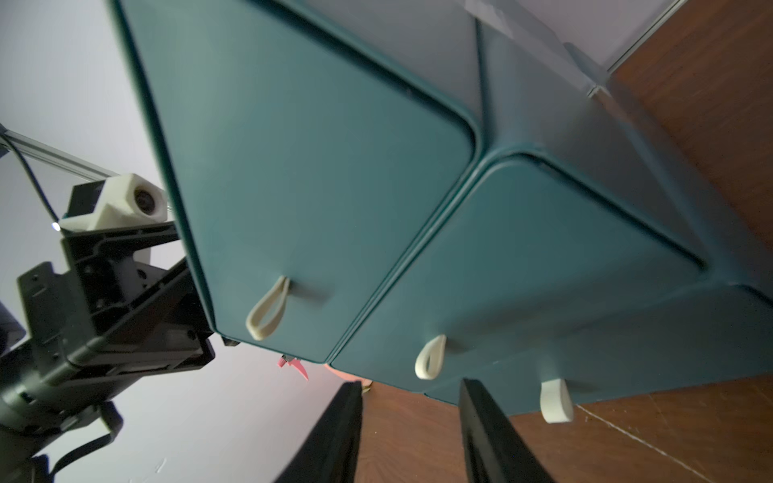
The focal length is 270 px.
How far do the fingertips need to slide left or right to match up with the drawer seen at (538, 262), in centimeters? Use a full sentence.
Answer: The side-to-side move that centers the gripper on the drawer seen at (538, 262) is 3.9 cm to the right.
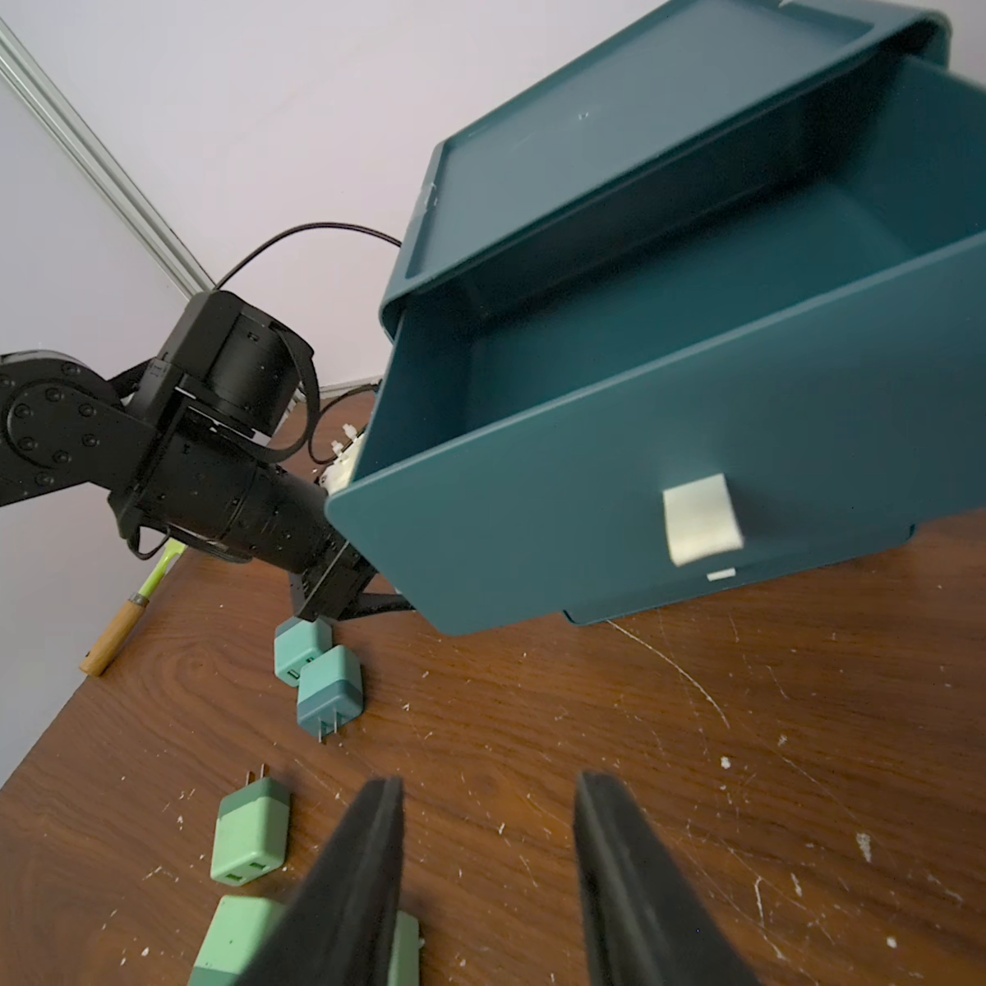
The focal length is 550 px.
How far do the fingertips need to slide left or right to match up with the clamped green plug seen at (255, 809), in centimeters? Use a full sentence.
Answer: The side-to-side move that centers the gripper on the clamped green plug seen at (255, 809) is 13.0 cm to the left.
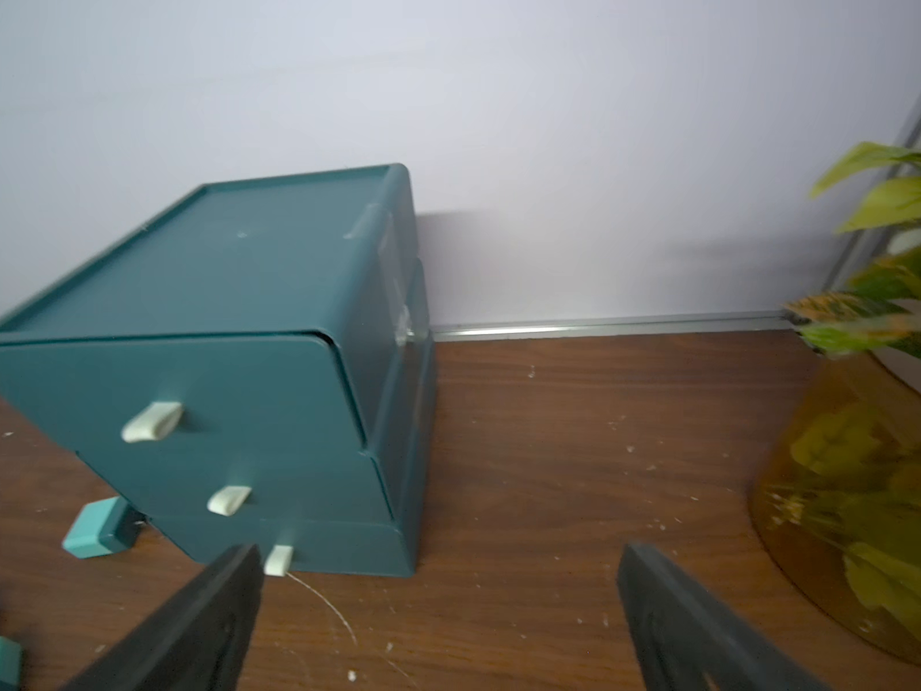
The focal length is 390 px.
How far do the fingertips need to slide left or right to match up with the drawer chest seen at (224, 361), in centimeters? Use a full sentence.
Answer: The side-to-side move that centers the gripper on the drawer chest seen at (224, 361) is 8.8 cm to the left.
